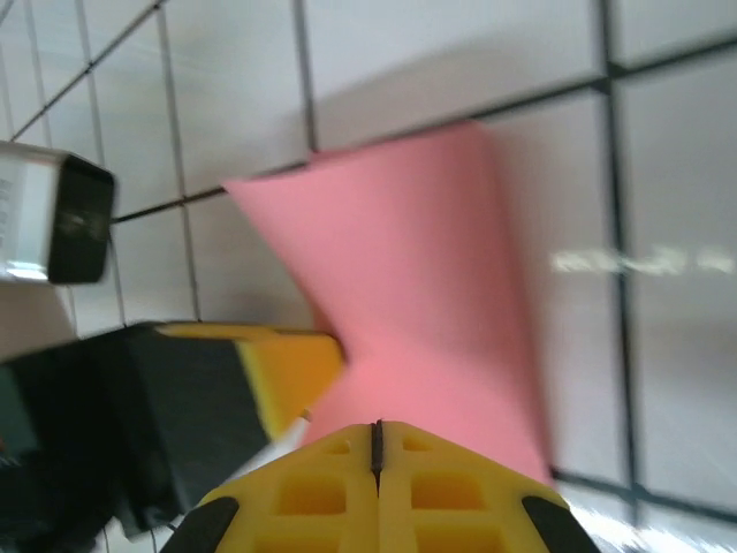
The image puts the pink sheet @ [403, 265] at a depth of 148 millimeters.
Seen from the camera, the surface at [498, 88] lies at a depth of 121 millimeters.
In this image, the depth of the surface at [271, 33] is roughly 176 millimeters.
